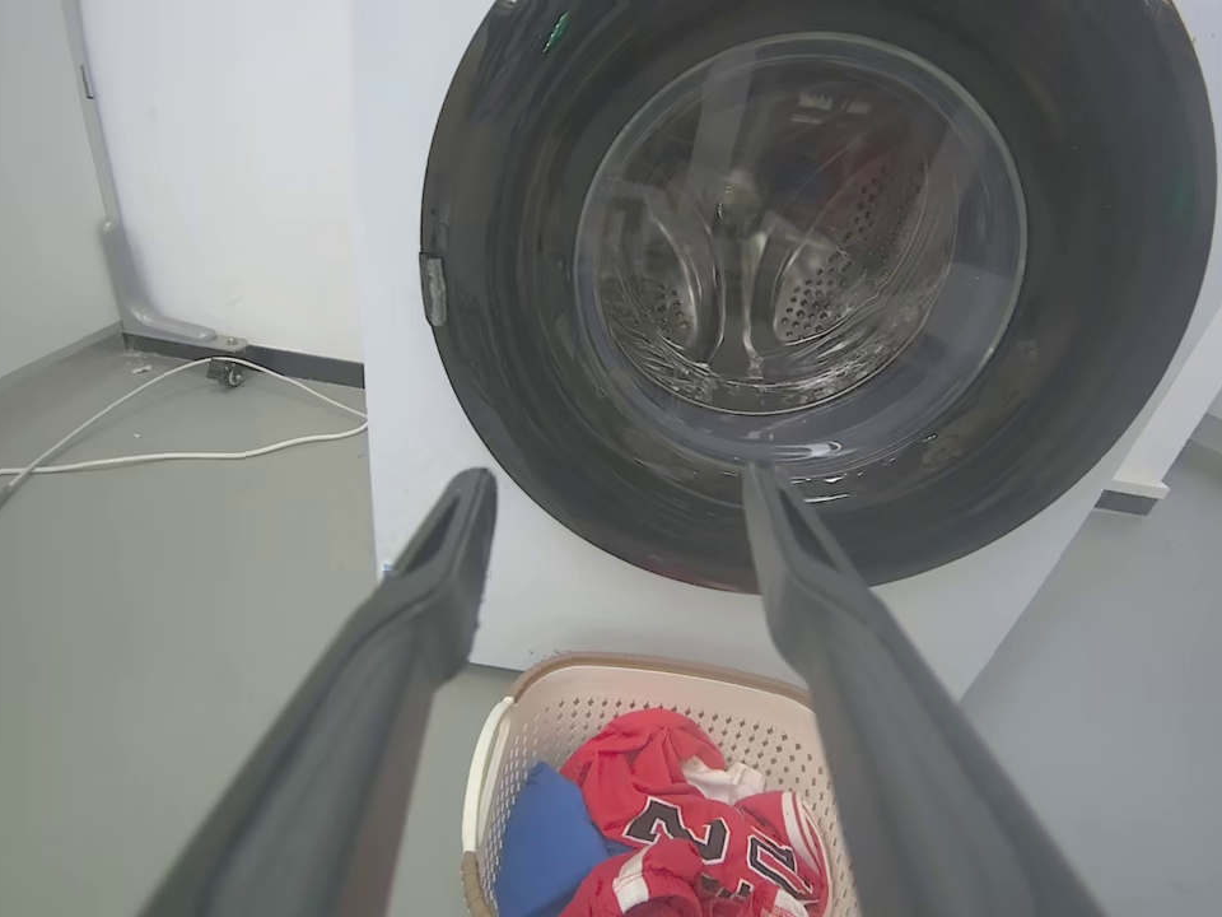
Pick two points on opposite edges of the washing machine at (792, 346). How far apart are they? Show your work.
True size ≈ 56.0 cm
Endpoints: (365, 346), (1180, 346)
Size in pixels = 1180 − 365 = 815 px
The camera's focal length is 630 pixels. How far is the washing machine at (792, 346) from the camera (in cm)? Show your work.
Depth = focal length × true size ÷ size in pixels = 630 × 56.0 ÷ 815 = 43.3 cm
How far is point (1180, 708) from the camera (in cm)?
79.7
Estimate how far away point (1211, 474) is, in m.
1.419
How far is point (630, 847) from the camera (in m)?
0.491
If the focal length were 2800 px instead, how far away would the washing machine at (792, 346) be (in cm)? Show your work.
Depth = focal length × true size ÷ size in pixels = 2800 × 56.0 ÷ 815 = 192.4 cm
